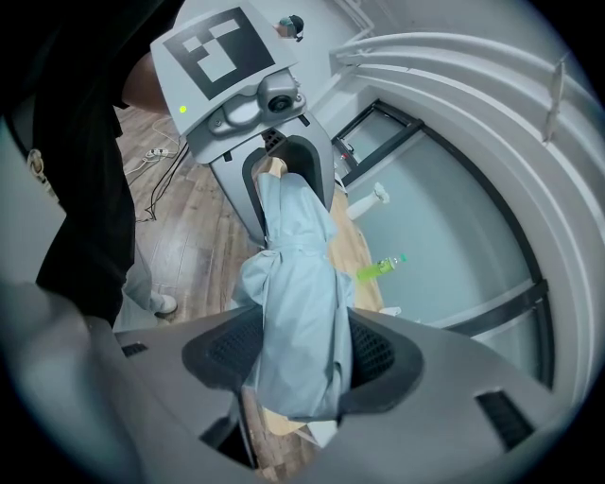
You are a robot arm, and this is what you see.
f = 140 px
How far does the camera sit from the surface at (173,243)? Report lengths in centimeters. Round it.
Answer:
The depth is 74cm.
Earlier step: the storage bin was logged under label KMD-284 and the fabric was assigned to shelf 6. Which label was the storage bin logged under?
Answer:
The storage bin was logged under label KMD-284.
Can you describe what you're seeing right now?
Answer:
A grey gripper device is around a bundle of pale blue-grey fabric, with a wood-look floor, a person in dark clothing to the left and a pale surface holding a green bottle to the right.
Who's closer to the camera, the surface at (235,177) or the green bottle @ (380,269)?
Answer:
The surface at (235,177) is nearer.
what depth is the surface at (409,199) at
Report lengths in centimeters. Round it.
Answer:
It's roughly 107cm from the lens.
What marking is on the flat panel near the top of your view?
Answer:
It has a black square marker with a blocky white pattern inside it.
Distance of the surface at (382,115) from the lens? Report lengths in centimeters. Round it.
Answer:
It's roughly 140cm from the lens.
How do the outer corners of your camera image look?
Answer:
Dark, with fisheye vignetting.
